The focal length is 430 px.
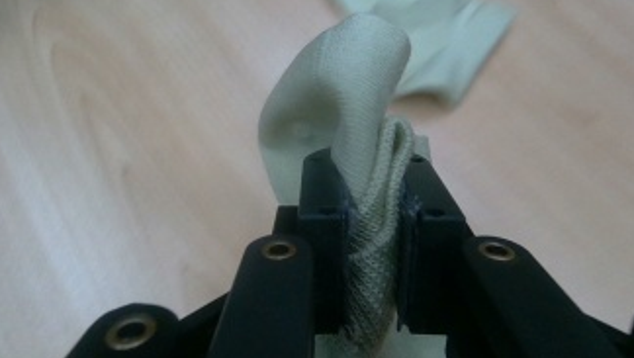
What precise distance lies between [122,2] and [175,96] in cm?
7.5

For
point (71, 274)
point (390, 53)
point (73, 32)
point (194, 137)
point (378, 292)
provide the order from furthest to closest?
point (73, 32)
point (194, 137)
point (71, 274)
point (390, 53)
point (378, 292)

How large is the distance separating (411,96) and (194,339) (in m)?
0.197

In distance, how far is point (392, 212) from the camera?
0.080m

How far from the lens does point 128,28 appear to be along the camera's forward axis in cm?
23.9

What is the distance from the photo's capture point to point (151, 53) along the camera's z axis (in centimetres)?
23.3

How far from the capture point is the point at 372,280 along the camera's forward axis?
0.079 m

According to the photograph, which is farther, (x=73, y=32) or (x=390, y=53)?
(x=73, y=32)

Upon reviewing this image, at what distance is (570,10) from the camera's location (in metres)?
0.267

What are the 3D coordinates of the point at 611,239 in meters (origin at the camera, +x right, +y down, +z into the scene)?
(0.146, 0.030, 0.209)

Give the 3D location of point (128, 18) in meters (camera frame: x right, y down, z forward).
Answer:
(-0.109, -0.092, 0.241)

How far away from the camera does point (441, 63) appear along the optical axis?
8.98 inches

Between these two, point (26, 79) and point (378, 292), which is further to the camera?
point (26, 79)

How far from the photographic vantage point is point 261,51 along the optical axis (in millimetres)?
238

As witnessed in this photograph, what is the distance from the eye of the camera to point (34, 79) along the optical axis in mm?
222

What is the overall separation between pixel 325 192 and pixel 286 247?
14mm

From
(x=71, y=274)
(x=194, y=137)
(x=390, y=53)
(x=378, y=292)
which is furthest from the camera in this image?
(x=194, y=137)

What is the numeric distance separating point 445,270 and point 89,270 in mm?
168

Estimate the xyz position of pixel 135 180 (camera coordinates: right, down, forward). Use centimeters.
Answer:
(-8.7, 0.1, 20.4)

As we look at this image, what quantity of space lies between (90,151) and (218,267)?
87 mm

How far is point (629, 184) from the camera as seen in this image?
222mm

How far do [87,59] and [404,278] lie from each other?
22.3 centimetres

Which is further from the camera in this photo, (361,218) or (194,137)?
(194,137)
